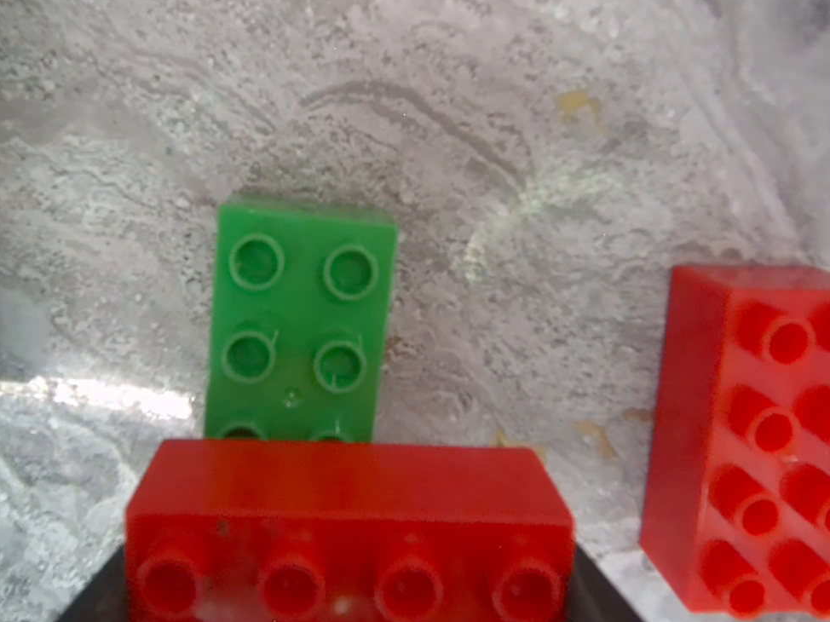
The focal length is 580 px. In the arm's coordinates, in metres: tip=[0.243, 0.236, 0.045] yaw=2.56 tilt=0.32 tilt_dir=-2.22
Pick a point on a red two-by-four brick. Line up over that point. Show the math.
Red two-by-four brick: at (348, 578)
Spot straight below the gripper: (344, 573)
Offset right in the picture ≈ 0.000 m
Offset up in the picture ≈ 0.011 m
Picture right, in the arm's axes = (cos(yaw), sin(yaw)) = (cos(2.56), sin(2.56)) = (-0.836, 0.549)
Picture up, in the arm's axes = (-sin(yaw), cos(yaw)) = (-0.549, -0.836)
Move = offset right × picture right + offset up × picture up = 0.000 × (-0.836, 0.549) + 0.011 × (-0.549, -0.836) = (-0.006, -0.009) m
Goal = tip + move = (0.243, 0.236) + (-0.006, -0.009) = (0.237, 0.227) m
Length of the move = √((-0.006)² + (-0.009)²) = 0.011 m
Lined up before moving (within 0.02 m)? 0.011 < 0.02, so yes
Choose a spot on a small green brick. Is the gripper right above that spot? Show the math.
Small green brick: at (302, 262)
Spot straight below the gripper: (344, 573)
Offset right in the picture ≈ -0.008 m
Offset up in the picture ≈ 0.046 m
Picture right, in the arm's axes = (cos(yaw), sin(yaw)) = (cos(2.56), sin(2.56)) = (-0.836, 0.549)
Picture up, in the arm's axes = (-sin(yaw), cos(yaw)) = (-0.549, -0.836)
Move = offset right × picture right + offset up × picture up = -0.008 × (-0.836, 0.549) + 0.046 × (-0.549, -0.836) = (-0.019, -0.043) m
Goal = tip + move = (0.243, 0.236) + (-0.019, -0.043) = (0.224, 0.193) m
Length of the move = √((-0.019)² + (-0.043)²) = 0.047 m
Lined up (within 0.02 m)? 0.047 ≥ 0.02, so no
